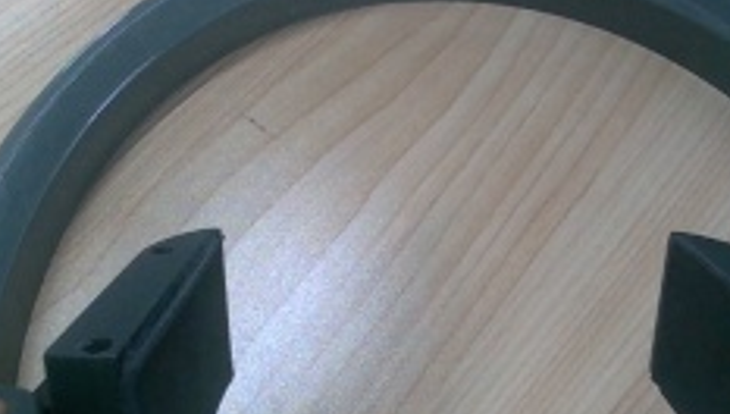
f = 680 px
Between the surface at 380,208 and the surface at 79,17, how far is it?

0.106m.

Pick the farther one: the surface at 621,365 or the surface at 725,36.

The surface at 725,36.

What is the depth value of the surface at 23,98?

0.189m.

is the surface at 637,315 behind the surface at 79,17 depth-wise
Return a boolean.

False

